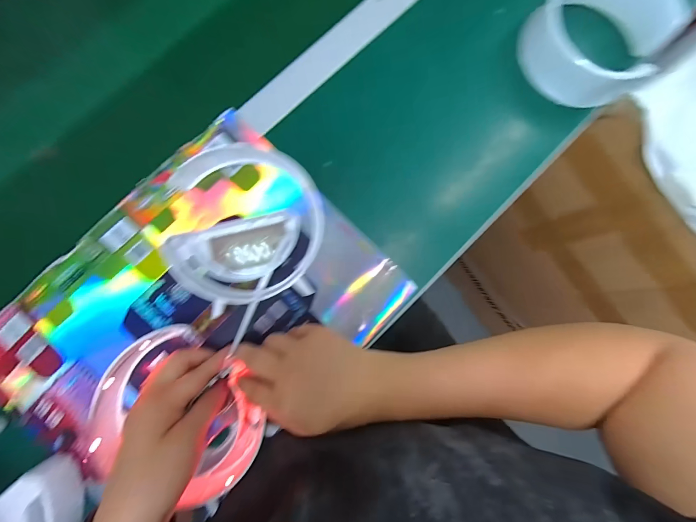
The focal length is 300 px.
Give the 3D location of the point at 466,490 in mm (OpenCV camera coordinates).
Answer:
(64, 123, 160)

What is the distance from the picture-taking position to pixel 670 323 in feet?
1.32

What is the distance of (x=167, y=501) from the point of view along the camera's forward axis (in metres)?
0.22

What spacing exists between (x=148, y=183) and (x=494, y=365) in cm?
37.2

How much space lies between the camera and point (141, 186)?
0.31m

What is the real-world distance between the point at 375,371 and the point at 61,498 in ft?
1.04

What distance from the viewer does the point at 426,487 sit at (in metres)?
0.16

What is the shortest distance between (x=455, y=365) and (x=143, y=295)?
0.32m

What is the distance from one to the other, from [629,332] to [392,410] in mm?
197

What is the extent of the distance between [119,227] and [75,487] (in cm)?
25.6

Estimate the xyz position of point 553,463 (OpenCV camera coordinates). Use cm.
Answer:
(12.5, 12.4, 18.2)

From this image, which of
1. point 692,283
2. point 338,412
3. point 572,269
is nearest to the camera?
point 338,412

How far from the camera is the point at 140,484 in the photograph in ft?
0.70

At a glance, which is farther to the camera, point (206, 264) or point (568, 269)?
point (568, 269)

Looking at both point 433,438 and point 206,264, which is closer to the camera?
point 433,438

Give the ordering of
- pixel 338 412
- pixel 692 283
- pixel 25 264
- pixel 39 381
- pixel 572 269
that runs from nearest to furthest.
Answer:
1. pixel 338 412
2. pixel 39 381
3. pixel 692 283
4. pixel 572 269
5. pixel 25 264

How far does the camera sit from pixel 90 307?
30.4 centimetres

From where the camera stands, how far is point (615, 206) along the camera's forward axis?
1.266ft

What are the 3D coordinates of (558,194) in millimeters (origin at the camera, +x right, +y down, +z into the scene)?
(306, -97, 436)

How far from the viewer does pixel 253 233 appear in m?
0.32

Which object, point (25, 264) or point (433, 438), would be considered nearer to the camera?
point (433, 438)

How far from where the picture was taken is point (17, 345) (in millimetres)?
303

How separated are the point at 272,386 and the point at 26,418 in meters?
0.28
